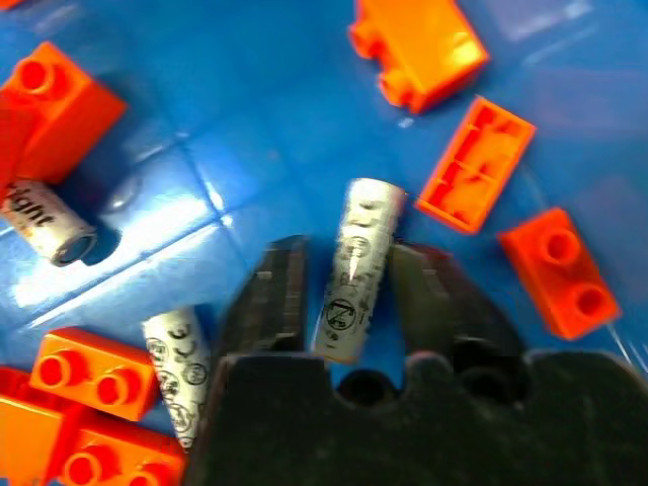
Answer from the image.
Operator: Using depth, how far is the battery at pixel 375,201 from the orange two-stud brick at pixel 550,257 in mm? Answer in a sentence.
Robot: The distance from the battery at pixel 375,201 to the orange two-stud brick at pixel 550,257 is 47 mm.
Operator: In the real world, how long is the orange two-stud brick at pixel 550,257 in mm? Answer in a sentence.
Robot: At its longest, the orange two-stud brick at pixel 550,257 measures roughly 32 mm.
